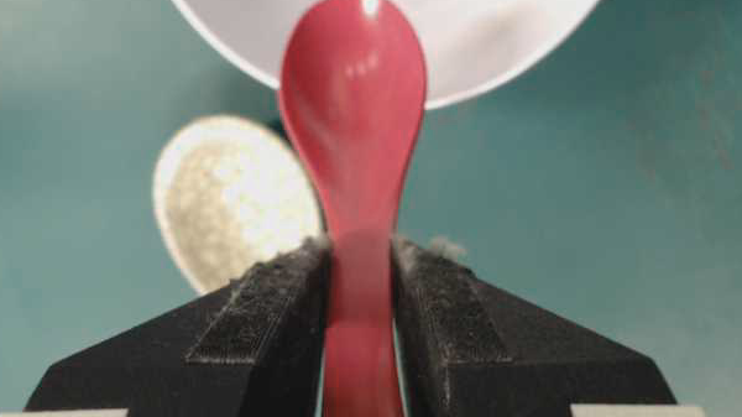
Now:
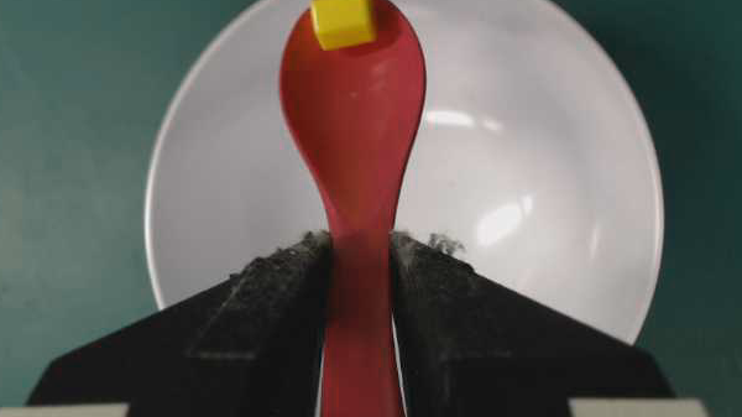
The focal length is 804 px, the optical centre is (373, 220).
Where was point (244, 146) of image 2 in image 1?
out of view
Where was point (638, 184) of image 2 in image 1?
out of view
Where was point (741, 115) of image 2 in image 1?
out of view
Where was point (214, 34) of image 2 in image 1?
out of view
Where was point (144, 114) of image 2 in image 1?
out of view
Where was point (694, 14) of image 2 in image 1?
out of view
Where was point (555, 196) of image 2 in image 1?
out of view
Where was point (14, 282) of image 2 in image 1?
out of view
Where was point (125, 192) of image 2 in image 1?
out of view
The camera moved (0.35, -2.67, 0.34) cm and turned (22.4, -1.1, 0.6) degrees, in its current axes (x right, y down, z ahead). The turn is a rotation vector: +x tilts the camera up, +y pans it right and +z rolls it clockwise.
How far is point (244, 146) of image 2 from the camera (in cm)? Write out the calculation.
In image 1: out of view, so can't triangulate
Depth ≈ 27.9 cm
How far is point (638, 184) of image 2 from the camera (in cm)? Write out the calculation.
In image 1: out of view, so can't triangulate
Depth ≈ 23.4 cm
